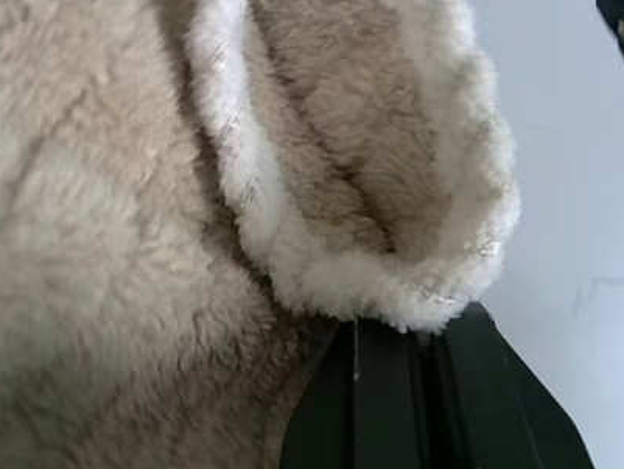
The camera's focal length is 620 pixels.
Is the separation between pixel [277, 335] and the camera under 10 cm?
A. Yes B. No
A.
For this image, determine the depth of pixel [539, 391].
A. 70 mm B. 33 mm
A.
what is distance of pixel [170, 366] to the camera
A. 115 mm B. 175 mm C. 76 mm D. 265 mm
C.
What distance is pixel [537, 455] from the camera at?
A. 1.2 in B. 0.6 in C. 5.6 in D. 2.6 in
D.
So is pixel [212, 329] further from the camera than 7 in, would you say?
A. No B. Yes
A.
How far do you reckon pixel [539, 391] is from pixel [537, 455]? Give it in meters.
0.007 m.
